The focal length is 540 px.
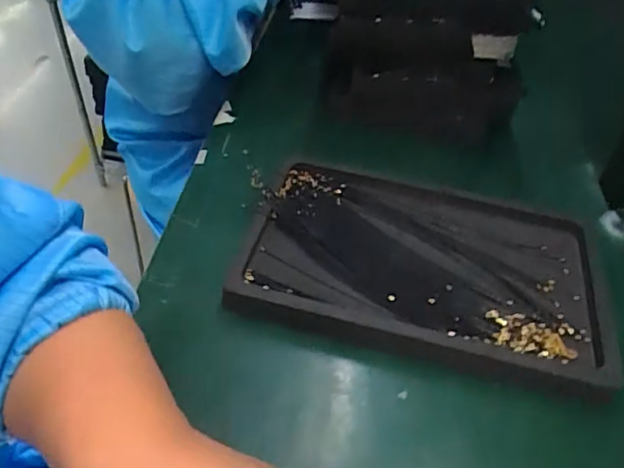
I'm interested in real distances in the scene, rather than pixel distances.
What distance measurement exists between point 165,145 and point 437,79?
42.7 cm

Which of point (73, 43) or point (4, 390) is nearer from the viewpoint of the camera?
point (4, 390)

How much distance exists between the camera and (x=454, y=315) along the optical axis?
351mm

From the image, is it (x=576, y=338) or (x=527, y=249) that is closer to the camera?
(x=576, y=338)

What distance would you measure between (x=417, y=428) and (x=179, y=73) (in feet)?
1.313

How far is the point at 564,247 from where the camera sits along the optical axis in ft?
1.344

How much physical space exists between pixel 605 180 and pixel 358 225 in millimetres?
223

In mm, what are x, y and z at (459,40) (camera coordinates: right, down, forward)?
(127, -166, 468)

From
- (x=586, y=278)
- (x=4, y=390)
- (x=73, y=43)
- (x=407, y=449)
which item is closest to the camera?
(x=4, y=390)

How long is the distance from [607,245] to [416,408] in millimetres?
213

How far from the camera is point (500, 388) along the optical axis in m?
0.325

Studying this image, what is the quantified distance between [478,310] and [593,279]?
96 millimetres

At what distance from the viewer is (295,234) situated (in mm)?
393

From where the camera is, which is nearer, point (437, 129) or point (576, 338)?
point (576, 338)

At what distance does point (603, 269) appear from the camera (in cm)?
39.4

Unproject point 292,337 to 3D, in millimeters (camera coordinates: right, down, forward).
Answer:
(-12, 65, 337)

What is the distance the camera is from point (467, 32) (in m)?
0.464

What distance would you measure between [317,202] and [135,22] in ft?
0.872

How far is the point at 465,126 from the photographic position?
1.634 ft

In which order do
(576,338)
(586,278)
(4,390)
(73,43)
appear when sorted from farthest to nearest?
(73,43)
(586,278)
(576,338)
(4,390)

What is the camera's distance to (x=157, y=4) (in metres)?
0.497

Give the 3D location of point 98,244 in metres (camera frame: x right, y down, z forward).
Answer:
(-0.110, 0.006, 0.277)

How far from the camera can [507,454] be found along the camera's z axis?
309 millimetres
